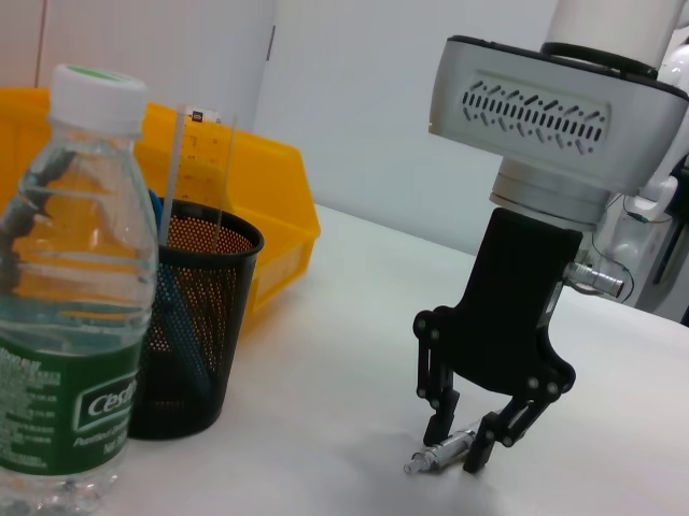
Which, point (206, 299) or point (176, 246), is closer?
point (206, 299)

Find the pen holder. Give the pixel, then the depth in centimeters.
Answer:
(194, 324), 31.8 centimeters

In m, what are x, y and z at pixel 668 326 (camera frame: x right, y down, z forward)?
(0.370, 0.074, 0.740)

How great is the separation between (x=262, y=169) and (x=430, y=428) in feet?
0.81

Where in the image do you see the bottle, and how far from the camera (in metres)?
(65, 324), 0.233 metres

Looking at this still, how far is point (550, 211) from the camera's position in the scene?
0.29 meters

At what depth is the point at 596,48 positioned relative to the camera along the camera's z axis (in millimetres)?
265

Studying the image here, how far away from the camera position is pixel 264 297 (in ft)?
1.50

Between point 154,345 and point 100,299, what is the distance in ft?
0.27

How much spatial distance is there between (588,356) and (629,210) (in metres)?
1.31

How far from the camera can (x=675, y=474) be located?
43.4 centimetres

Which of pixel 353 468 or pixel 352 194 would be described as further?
pixel 352 194

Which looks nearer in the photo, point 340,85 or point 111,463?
point 111,463

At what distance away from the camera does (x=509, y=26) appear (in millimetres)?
757

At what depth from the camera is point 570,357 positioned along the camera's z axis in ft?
1.90

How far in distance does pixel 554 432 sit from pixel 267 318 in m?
0.22

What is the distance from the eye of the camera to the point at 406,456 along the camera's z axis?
375mm

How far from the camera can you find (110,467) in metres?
0.27

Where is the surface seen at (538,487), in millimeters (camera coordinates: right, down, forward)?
(116, 131, 380)
